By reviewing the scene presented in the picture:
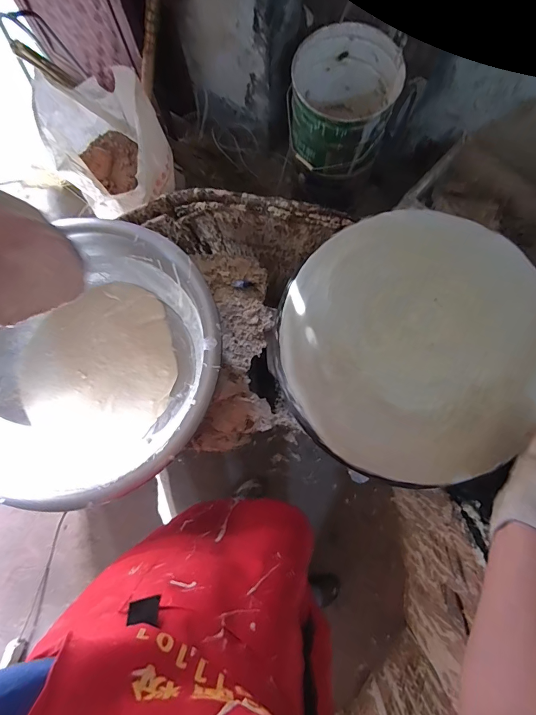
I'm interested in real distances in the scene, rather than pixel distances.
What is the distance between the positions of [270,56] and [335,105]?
264mm

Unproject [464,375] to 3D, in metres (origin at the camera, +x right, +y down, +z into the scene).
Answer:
(0.272, 0.025, 0.513)

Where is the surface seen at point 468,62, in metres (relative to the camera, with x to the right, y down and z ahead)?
(0.595, -0.874, 1.098)

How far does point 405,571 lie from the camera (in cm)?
123.5

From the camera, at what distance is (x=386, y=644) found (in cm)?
121.1

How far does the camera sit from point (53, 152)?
2.868ft

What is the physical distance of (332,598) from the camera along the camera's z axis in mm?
1229

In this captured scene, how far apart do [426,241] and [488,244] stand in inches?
3.30

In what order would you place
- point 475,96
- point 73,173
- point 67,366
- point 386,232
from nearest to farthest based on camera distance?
point 386,232 < point 67,366 < point 73,173 < point 475,96

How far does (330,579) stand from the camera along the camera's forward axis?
1238mm

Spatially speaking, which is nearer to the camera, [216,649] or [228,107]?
[216,649]

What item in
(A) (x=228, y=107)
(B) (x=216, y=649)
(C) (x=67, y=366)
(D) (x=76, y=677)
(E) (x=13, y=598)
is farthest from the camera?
(A) (x=228, y=107)

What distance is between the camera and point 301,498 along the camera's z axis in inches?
52.92

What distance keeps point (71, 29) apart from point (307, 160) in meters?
1.11

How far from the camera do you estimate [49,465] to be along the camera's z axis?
0.75 m

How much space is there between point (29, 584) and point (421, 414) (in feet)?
4.98

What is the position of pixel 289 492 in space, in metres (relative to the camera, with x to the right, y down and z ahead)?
(0.077, 0.490, 1.347)

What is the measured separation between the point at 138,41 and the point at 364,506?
1.73m

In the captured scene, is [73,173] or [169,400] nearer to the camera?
[169,400]

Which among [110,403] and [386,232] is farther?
[110,403]

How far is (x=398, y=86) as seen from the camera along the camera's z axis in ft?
3.36

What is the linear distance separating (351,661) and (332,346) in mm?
1271

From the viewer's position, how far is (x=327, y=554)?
1.32 metres
